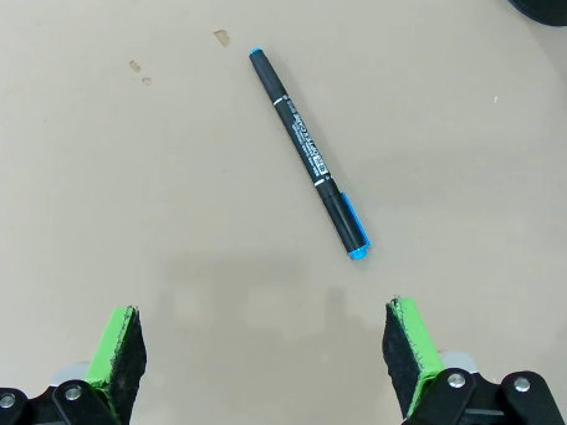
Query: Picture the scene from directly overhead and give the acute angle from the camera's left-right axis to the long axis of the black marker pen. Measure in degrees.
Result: 63
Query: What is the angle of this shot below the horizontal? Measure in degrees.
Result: 85
